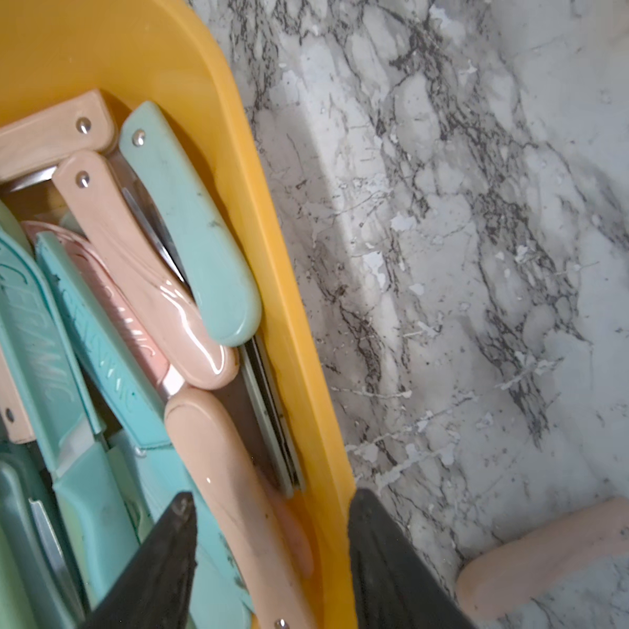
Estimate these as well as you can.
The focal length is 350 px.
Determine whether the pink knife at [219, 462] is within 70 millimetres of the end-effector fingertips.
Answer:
yes
